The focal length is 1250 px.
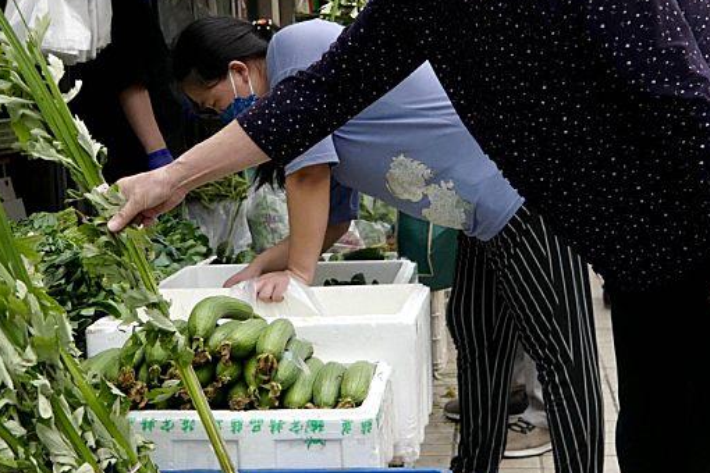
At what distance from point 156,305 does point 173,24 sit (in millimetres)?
5131

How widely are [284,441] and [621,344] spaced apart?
0.73 metres

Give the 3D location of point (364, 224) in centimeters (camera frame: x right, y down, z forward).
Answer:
(4, -5, 546)

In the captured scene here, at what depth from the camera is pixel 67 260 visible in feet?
11.2

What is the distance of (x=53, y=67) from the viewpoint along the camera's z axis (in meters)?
2.30

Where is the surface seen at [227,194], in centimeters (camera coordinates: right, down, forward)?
(-57, -19, 558)

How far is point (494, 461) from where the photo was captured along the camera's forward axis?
4038 millimetres

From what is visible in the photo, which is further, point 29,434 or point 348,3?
point 348,3

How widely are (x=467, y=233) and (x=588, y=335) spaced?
1.46ft

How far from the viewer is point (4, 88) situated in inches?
87.3

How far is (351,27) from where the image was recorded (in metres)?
2.60

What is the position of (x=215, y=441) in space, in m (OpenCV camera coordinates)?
(-0.25, 0.37, 2.27)

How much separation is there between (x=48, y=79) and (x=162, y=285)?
1480 mm

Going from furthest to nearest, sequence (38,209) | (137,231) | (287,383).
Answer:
1. (38,209)
2. (287,383)
3. (137,231)

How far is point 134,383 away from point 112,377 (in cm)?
8

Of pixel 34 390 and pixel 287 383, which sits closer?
pixel 34 390

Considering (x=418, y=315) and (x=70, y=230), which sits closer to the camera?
(x=70, y=230)

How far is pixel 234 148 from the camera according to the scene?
2.57m

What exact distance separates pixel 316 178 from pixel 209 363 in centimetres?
71

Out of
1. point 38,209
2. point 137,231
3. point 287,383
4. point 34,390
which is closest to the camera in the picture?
point 34,390

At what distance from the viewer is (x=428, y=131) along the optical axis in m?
3.47

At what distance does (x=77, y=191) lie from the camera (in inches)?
94.4

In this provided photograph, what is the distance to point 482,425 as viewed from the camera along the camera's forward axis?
402 cm
